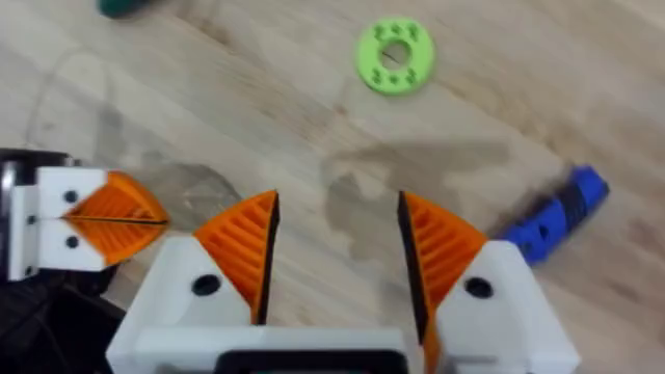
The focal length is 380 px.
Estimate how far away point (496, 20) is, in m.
0.447
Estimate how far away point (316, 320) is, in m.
0.486
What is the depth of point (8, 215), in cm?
28.8
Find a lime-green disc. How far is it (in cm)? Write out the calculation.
Pixel: (393, 30)
Endpoints: (356, 56), (434, 56)
Size in the image = 434 − 356 = 78 px
Real size ≈ 8.9 cm
Depth = focal length × real size ÷ size in the image = 380 × 8.9 ÷ 78 = 43.4 cm
